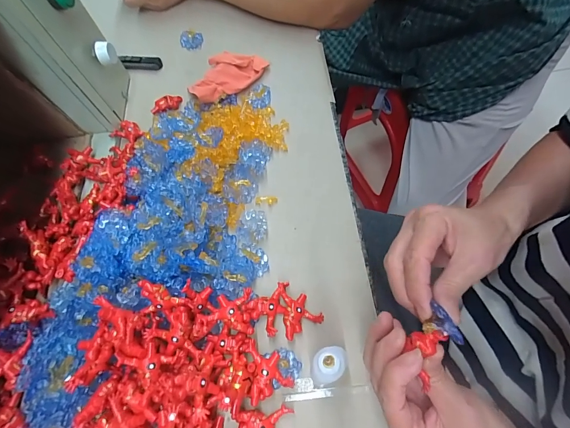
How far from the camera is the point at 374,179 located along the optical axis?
1.253 metres

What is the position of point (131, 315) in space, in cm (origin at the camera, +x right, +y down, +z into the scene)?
(-12.6, 8.3, 27.1)

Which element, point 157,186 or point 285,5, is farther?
point 285,5

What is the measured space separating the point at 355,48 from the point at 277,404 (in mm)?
607

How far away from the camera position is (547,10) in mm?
448

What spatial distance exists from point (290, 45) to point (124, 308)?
419mm

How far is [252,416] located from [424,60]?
0.612m

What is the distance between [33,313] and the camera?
11.72 inches

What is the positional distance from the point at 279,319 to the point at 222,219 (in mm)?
115

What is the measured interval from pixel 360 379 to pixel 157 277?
20.0 cm

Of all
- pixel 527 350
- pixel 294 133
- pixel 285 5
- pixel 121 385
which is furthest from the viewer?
pixel 285 5

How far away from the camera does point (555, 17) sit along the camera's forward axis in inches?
17.95

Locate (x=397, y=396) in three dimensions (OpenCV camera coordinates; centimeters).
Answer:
(7.2, 11.6, 20.9)

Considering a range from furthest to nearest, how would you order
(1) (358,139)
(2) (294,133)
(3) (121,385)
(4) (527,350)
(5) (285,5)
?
(1) (358,139), (5) (285,5), (2) (294,133), (4) (527,350), (3) (121,385)

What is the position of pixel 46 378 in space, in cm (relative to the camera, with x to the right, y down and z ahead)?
(-20.2, 13.9, 27.9)

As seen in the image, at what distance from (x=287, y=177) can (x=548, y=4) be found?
1.430 feet

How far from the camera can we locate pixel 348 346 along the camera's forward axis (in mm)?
300

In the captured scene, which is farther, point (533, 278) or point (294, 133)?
point (294, 133)

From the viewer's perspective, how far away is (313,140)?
394 mm

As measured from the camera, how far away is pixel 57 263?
1.031 feet

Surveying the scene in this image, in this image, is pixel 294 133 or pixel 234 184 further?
pixel 294 133

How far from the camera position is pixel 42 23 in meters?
0.310

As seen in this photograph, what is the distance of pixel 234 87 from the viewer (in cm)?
42.2
